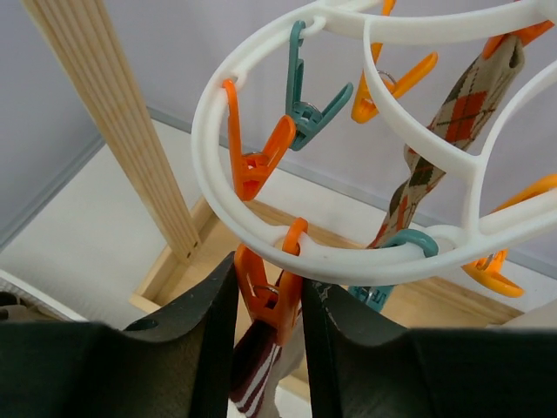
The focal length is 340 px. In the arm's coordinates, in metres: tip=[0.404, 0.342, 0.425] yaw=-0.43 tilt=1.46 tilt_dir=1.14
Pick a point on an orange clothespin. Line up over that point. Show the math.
Orange clothespin: at (252, 169)
Where the gripper would land: (268, 381)
Offset right in the image: about -0.007 m
Offset up in the image: about 0.031 m
Image right, in the arm's axes = (cos(yaw), sin(yaw)) = (cos(-0.43), sin(-0.43)) = (0.909, -0.417)
Image up, in the arm's axes = (-sin(yaw), cos(yaw)) = (0.417, 0.909)
Move = offset right * image right + offset up * image up = -0.007 * (0.909, -0.417) + 0.031 * (0.417, 0.909) = (0.007, 0.031) m
Target = tip + move = (0.404, 0.342) + (0.007, 0.031) = (0.411, 0.373) m
Distance to move = sqrt(0.007^2 + 0.031^2) = 0.032 m
Lined up before the move (within 0.02 m)? 0.032 >= 0.02, so no
